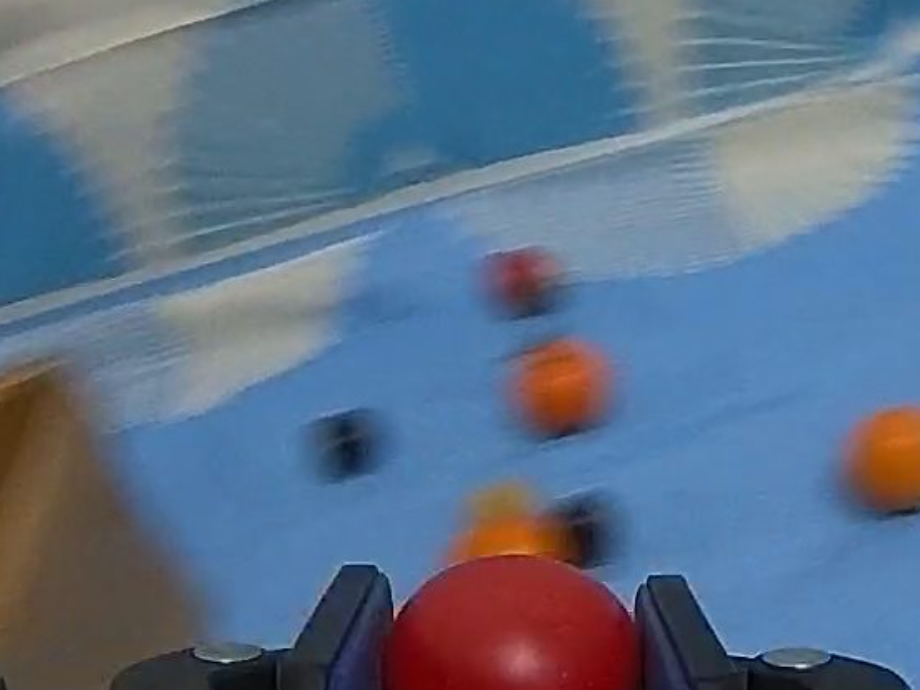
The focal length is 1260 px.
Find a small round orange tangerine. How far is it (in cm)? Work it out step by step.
Pixel: (904, 447)
Edge pixels: (901, 405), (901, 512)
Span in the image = 512 - 405 = 107 px
Real span ≈ 3.7 cm
Distance = focal length · real span / span in the image = 1260 · 3.7 / 107 = 43.6 cm
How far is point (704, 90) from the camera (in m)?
0.69
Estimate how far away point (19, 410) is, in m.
0.44
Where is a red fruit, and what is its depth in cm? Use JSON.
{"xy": [514, 657], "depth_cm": 12.7}
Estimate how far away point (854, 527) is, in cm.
42.4
